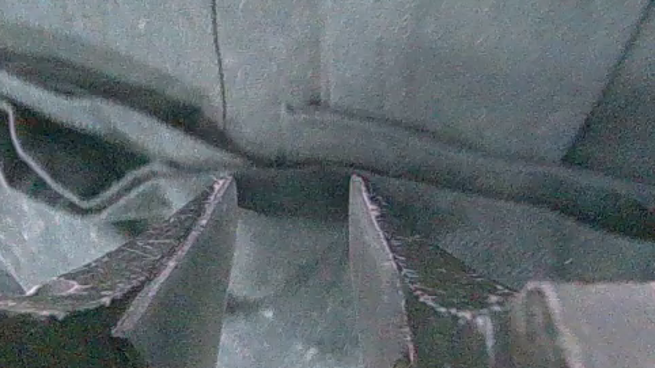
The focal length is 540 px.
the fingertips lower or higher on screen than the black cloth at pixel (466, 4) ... lower
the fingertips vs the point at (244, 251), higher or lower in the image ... higher
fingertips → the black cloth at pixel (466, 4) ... 2.7 inches
